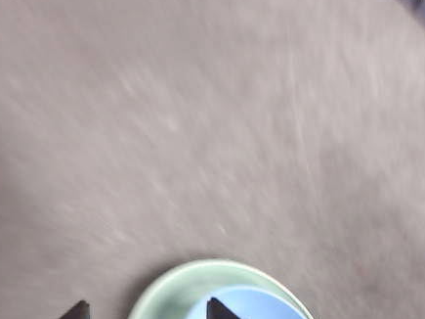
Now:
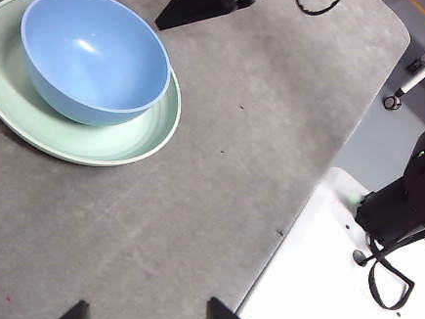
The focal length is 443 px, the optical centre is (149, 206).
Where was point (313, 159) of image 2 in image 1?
out of view
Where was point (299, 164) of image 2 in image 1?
out of view
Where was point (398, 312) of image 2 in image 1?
out of view
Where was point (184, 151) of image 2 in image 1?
out of view
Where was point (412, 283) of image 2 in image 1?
out of view
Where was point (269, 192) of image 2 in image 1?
out of view
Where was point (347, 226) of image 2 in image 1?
out of view
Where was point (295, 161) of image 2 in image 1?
out of view
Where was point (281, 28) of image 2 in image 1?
out of view
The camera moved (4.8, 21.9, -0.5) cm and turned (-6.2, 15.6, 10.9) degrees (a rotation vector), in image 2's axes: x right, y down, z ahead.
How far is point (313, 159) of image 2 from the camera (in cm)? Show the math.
Match in image 1: out of view, so can't triangulate
Estimated depth ~ 54.6 cm
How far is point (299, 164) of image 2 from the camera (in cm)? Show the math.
Match in image 1: out of view, so can't triangulate
Estimated depth ~ 53.0 cm
